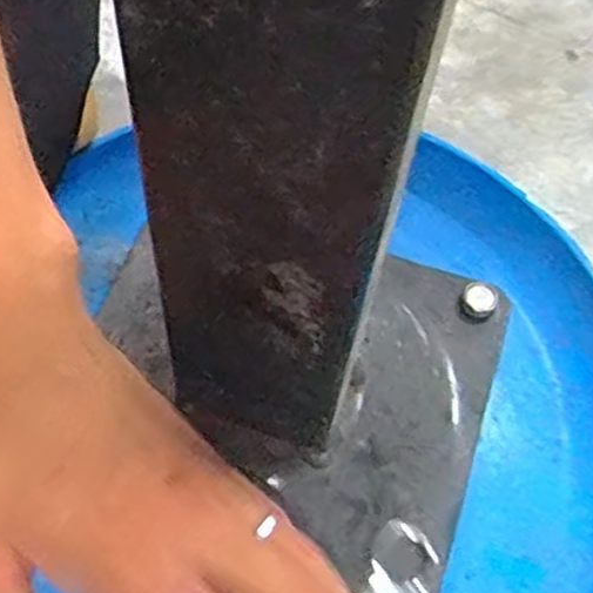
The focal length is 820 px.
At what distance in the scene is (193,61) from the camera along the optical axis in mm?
153

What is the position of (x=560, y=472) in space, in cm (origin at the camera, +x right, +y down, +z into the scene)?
(10.5, 7.0, 34.4)

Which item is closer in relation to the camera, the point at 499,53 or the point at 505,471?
the point at 505,471

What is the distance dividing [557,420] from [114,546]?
0.703 ft

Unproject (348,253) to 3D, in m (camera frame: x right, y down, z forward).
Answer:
(0.012, -0.010, 0.194)

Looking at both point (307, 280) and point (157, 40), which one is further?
point (307, 280)

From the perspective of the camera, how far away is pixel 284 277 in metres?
0.210

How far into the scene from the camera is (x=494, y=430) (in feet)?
1.162

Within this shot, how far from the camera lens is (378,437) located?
32.1cm

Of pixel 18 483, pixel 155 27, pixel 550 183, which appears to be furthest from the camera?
pixel 550 183

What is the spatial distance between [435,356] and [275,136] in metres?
0.197

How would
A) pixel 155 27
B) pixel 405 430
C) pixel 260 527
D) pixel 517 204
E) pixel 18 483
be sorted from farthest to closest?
1. pixel 517 204
2. pixel 405 430
3. pixel 260 527
4. pixel 18 483
5. pixel 155 27

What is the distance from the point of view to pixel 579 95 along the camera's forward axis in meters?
0.463

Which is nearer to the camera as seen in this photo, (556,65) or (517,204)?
(517,204)

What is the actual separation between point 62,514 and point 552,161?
0.329 metres

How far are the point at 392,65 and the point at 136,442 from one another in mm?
129

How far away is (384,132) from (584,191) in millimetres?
306

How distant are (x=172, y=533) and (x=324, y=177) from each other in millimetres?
101

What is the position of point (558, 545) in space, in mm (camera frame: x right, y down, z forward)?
(98, 93, 328)

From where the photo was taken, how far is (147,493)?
21.4 centimetres

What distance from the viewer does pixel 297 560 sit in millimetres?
234

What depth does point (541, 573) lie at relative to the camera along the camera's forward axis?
0.323 metres

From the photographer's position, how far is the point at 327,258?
197 millimetres
